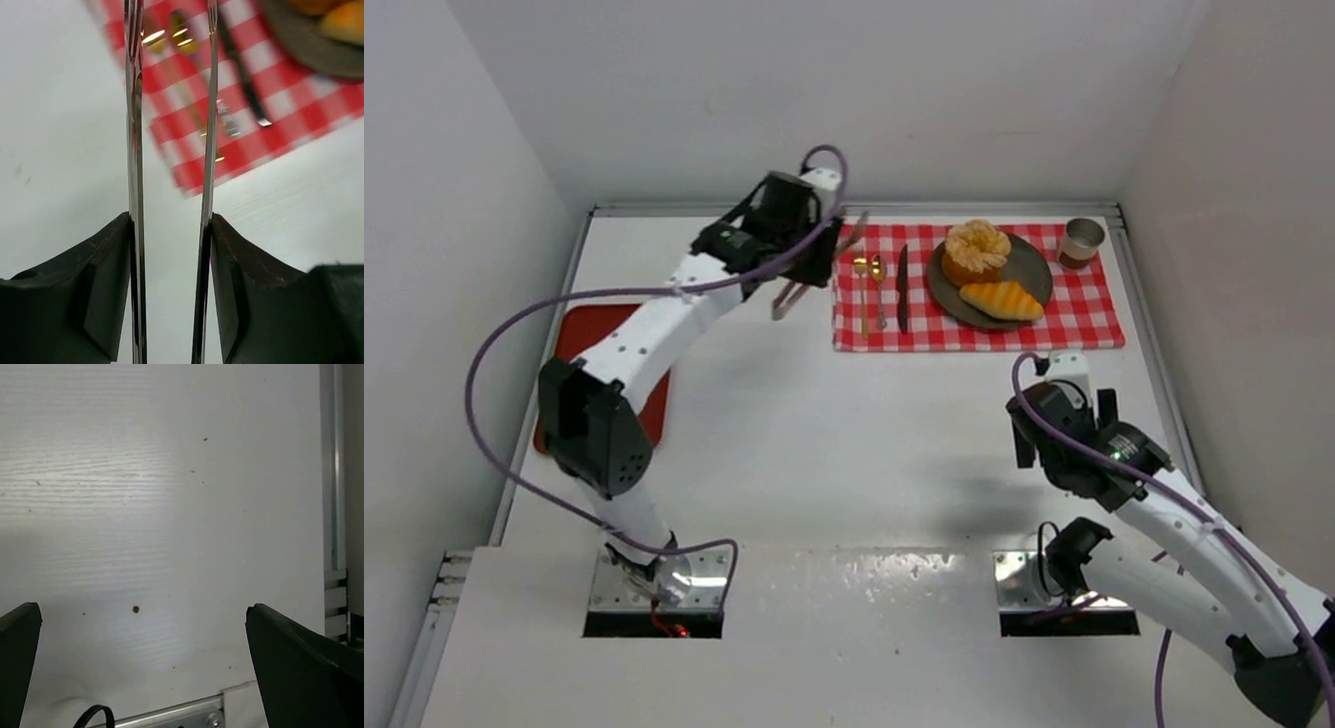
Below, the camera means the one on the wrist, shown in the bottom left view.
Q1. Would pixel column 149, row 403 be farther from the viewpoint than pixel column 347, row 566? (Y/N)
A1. N

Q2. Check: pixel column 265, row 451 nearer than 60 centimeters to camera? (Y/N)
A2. Y

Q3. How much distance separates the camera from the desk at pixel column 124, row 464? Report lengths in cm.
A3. about 28.1 centimeters

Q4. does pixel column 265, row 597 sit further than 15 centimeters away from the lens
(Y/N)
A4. Y

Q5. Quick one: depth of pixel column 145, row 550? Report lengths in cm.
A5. about 29.2 centimeters

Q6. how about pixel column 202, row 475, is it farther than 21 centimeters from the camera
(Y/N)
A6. Y

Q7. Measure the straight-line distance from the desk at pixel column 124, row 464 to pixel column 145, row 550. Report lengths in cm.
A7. about 6.7 centimeters

